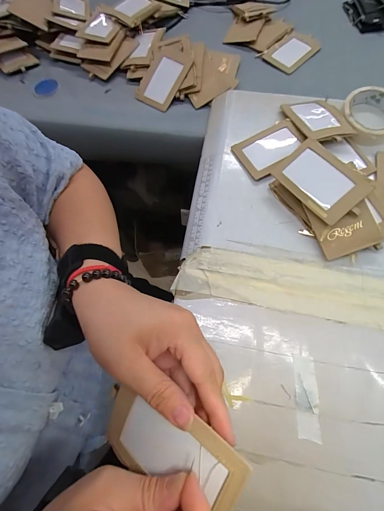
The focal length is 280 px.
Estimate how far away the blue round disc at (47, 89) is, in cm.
55.8
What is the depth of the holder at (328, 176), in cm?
37.2
